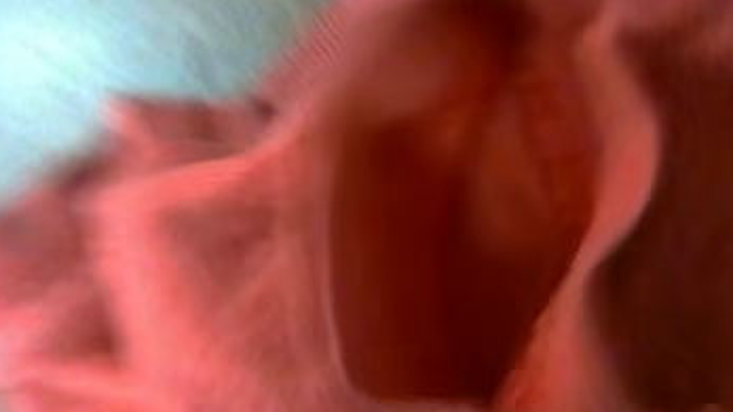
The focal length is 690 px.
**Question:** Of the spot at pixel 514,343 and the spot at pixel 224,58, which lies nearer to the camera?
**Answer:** the spot at pixel 514,343

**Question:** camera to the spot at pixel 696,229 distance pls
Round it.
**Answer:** 10 centimetres

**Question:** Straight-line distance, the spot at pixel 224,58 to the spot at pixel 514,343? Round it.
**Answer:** 8 centimetres

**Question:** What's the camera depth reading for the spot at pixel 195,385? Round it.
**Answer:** 11 centimetres

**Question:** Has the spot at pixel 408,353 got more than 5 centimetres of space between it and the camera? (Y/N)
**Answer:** Y

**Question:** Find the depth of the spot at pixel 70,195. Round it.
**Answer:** 11 centimetres

